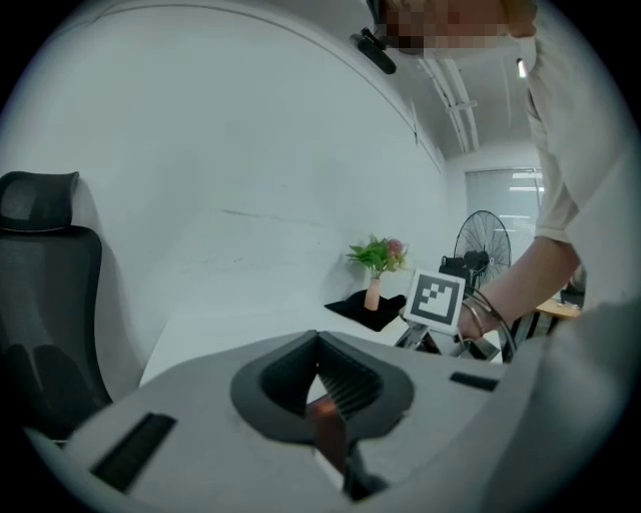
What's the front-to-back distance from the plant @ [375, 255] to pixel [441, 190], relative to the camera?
The front-to-back separation from the plant @ [375, 255] back to pixel [441, 190] is 38.8 in.
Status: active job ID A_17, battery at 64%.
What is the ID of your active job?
A_17
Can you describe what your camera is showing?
Beyond my gripper there is a white table with a small vase of flowers on something black, a person's arm beside a square black-and-white marker, a black chair on the left and a fan in the background.
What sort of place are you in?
An office-like room with white walls
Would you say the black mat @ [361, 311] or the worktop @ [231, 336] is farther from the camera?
Looking at the black mat @ [361, 311] and the worktop @ [231, 336], the one further back is the black mat.
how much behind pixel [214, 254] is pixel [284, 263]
The range offset of pixel [284, 263] beyond pixel [214, 254] is 4.8 in.
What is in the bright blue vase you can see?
The vase is pink rather than blue, and it holds green leaves and a pinkish flower.
